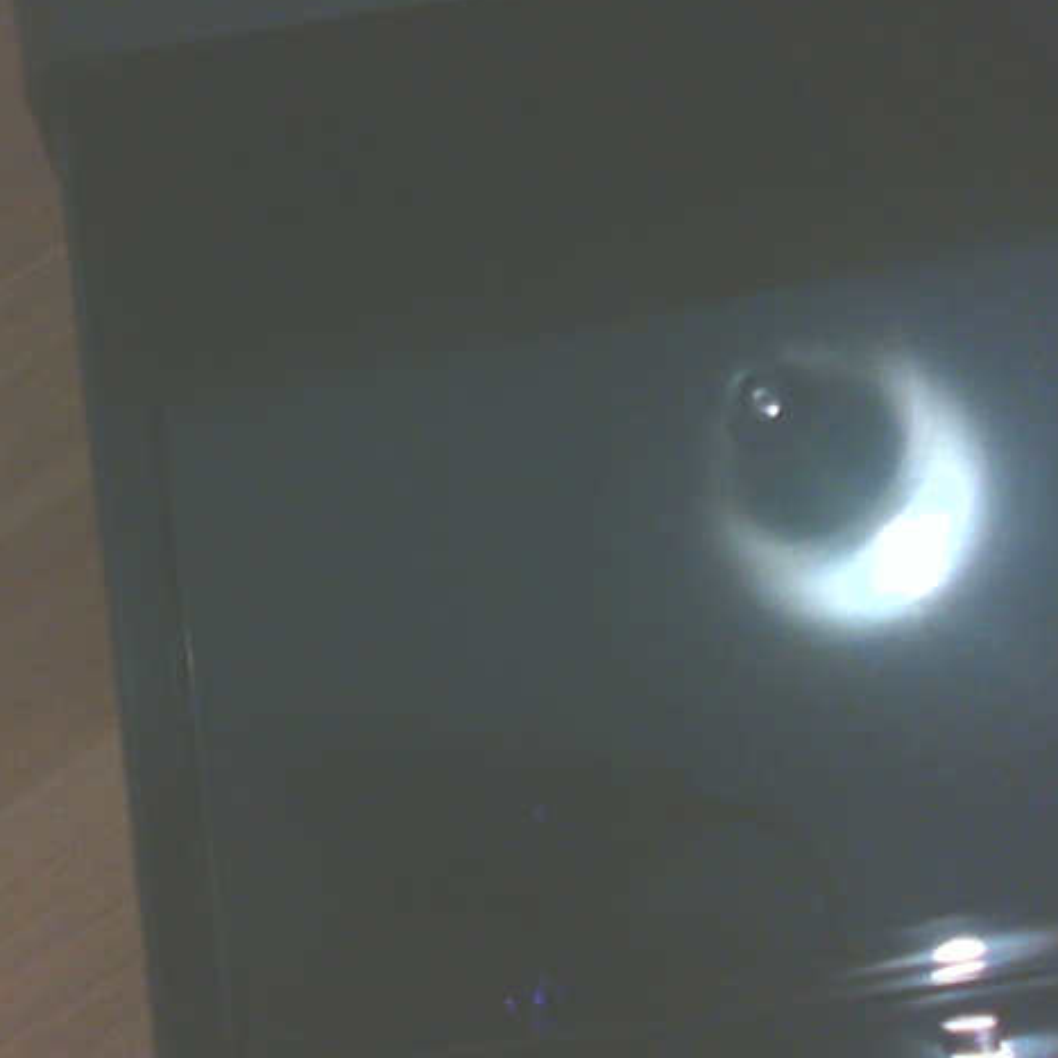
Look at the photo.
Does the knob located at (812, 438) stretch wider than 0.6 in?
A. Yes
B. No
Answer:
A.
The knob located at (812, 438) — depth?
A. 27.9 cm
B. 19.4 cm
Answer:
A.
